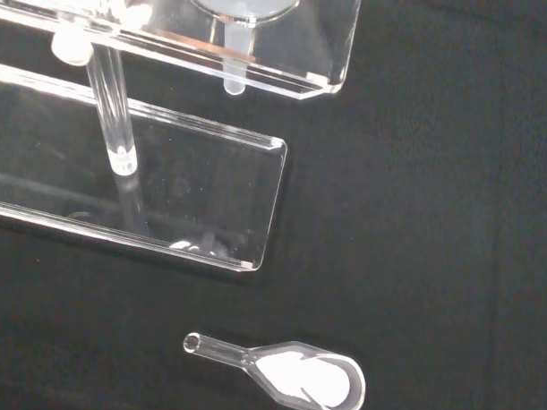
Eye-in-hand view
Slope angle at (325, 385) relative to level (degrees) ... 6
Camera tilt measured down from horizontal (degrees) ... 65
